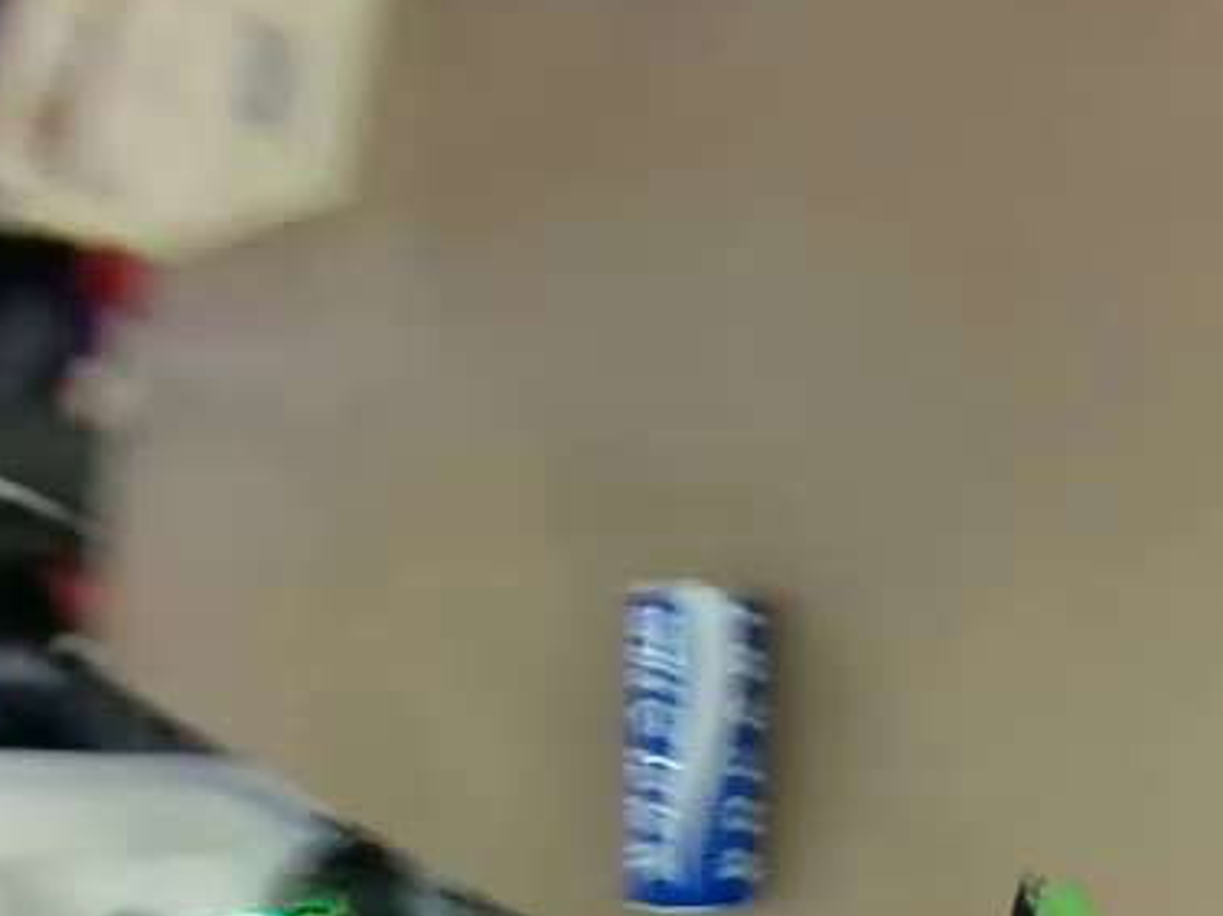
* **the blue can at (696, 666) actual length:** 12.4 cm
* **depth at the blue can at (696, 666):** 45.1 cm
* **true width of the blue can at (696, 666):** 5.6 cm
